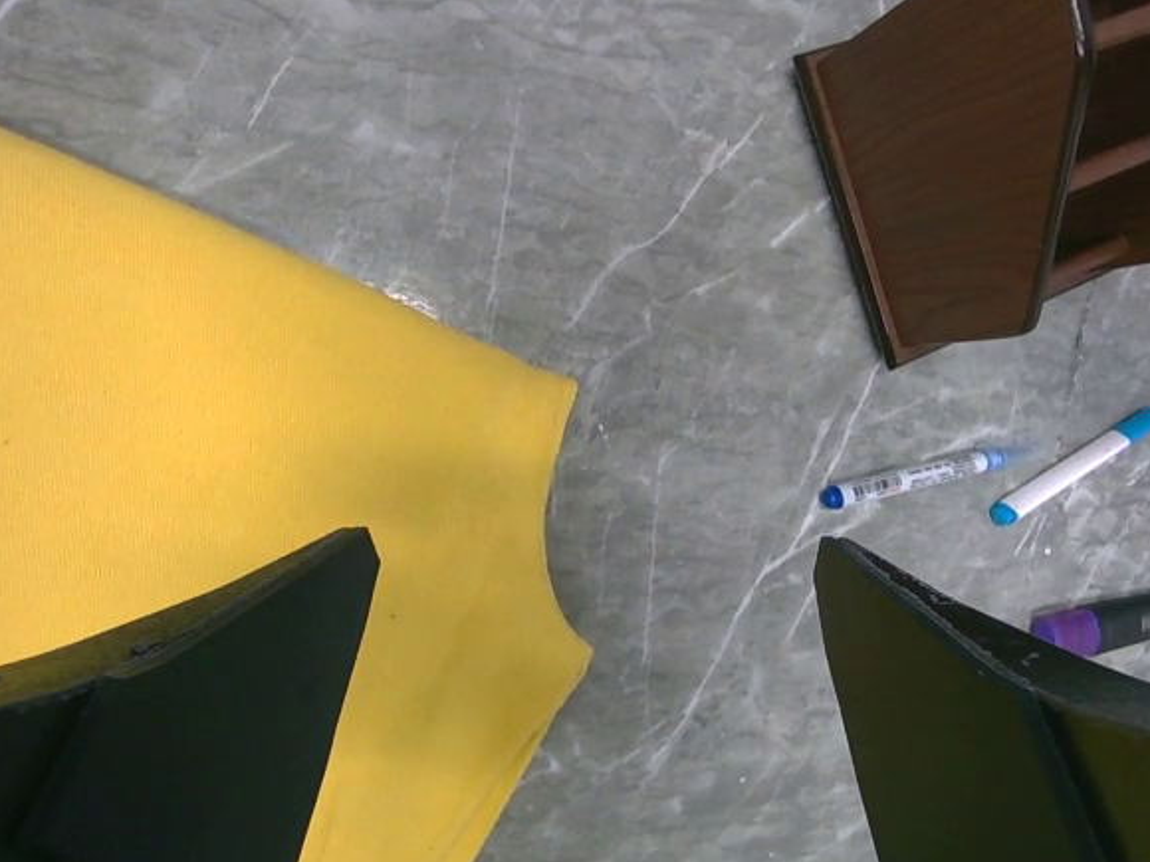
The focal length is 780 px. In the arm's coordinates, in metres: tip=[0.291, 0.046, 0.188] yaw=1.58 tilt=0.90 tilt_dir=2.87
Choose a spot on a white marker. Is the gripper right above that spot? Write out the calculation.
White marker: at (1043, 488)
Going straight down, the gripper lands at: (480, 496)
Offset right in the picture ≈ 0.297 m
Offset up in the picture ≈ -0.002 m
Picture right, in the arm's axes = (cos(yaw), sin(yaw)) = (cos(1.58), sin(1.58)) = (-0.009, 1.000)
Picture up, in the arm's axes = (-sin(yaw), cos(yaw)) = (-1.000, -0.009)
Move = offset right × picture right + offset up × picture up = 0.297 × (-0.009, 1.000) + (-0.002) × (-1.000, -0.009) = (-0.001, 0.297) m
New position = tip + move = (0.291, 0.046) + (-0.001, 0.297) = (0.290, 0.343) m
Distance to move = √((-0.001)² + 0.297²) = 0.297 m
Lined up (within 0.02 m)? 0.297 ≥ 0.02, so no
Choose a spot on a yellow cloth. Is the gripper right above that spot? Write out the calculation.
Yellow cloth: at (215, 403)
Going straight down, the gripper lands at: (480, 496)
Offset right in the picture ≈ -0.089 m
Offset up in the picture ≈ 0.032 m
Picture right, in the arm's axes = (cos(yaw), sin(yaw)) = (cos(1.58), sin(1.58)) = (-0.009, 1.000)
Picture up, in the arm's axes = (-sin(yaw), cos(yaw)) = (-1.000, -0.009)
Move = offset right × picture right + offset up × picture up = -0.089 × (-0.009, 1.000) + 0.032 × (-1.000, -0.009) = (-0.031, -0.089) m
New position = tip + move = (0.291, 0.046) + (-0.031, -0.089) = (0.260, -0.043) m
Distance to move = √((-0.031)² + (-0.089)²) = 0.094 m
Lined up (within 0.02 m)? 0.094 ≥ 0.02, so no
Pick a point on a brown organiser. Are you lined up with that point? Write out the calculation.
Brown organiser: at (990, 121)
Going straight down, the gripper lands at: (480, 496)
Offset right in the picture ≈ 0.164 m
Offset up in the picture ≈ 0.133 m
Picture right, in the arm's axes = (cos(yaw), sin(yaw)) = (cos(1.58), sin(1.58)) = (-0.009, 1.000)
Picture up, in the arm's axes = (-sin(yaw), cos(yaw)) = (-1.000, -0.009)
Move = offset right × picture right + offset up × picture up = 0.164 × (-0.009, 1.000) + 0.133 × (-1.000, -0.009) = (-0.134, 0.163) m
New position = tip + move = (0.291, 0.046) + (-0.134, 0.163) = (0.157, 0.209) m
Distance to move = √((-0.134)² + 0.163²) = 0.211 m
Lined up (within 0.02 m)? 0.211 ≥ 0.02, so no
